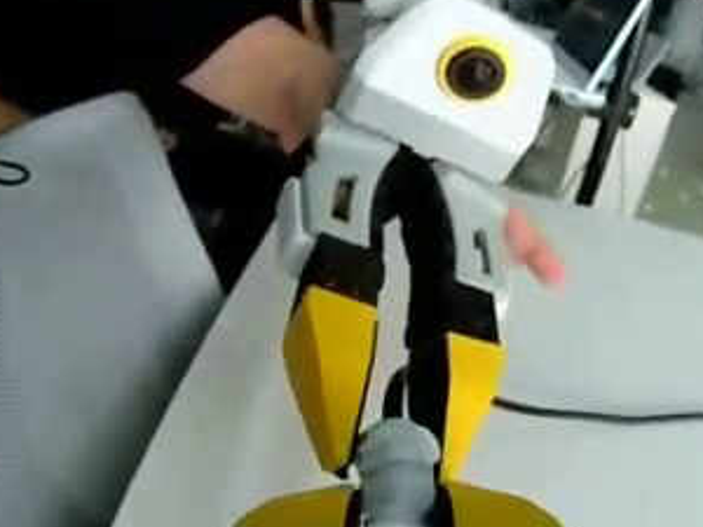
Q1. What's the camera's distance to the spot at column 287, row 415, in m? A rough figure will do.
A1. About 0.30 m from the camera.

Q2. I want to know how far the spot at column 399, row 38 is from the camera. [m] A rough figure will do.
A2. Maybe 0.17 m.

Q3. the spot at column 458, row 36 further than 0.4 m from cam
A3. no

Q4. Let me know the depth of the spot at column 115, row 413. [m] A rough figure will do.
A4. Looks like 0.29 m.

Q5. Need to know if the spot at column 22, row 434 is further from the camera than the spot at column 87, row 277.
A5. no

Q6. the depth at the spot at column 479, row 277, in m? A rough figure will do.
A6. The depth is 0.18 m.

